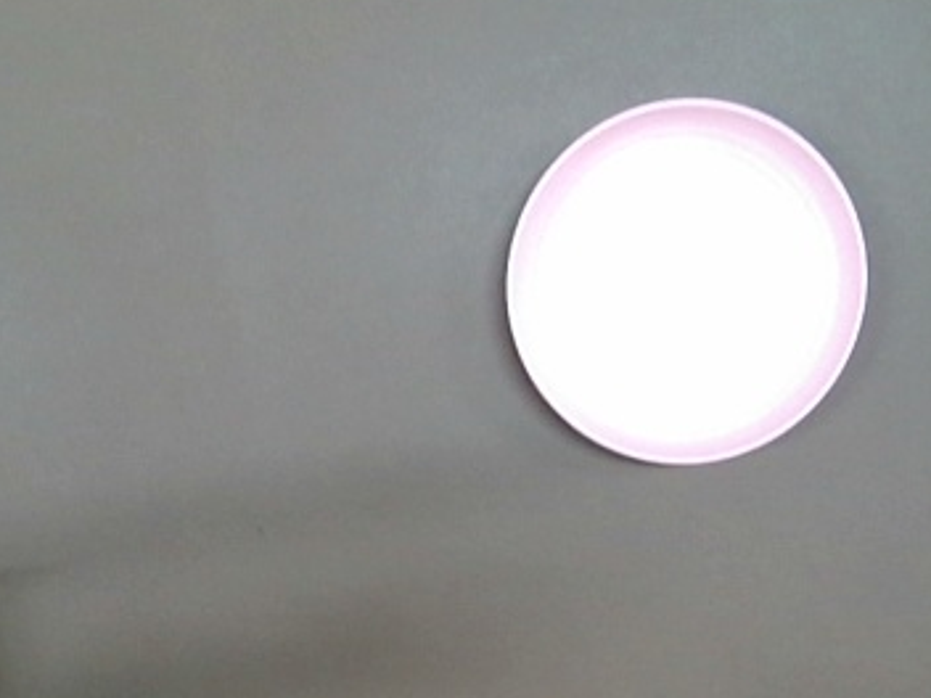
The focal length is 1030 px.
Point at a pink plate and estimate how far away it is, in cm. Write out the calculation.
Pixel: (686, 263)
Edge pixels: (687, 99), (687, 461)
Size in the image = 461 − 99 = 362 px
Physical size ≈ 19.8 cm
Distance = focal length × physical size ÷ size in the image = 1030 × 19.8 ÷ 362 = 56.3 cm
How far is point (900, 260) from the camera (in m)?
0.579
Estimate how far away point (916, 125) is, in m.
0.568
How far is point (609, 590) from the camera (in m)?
0.612
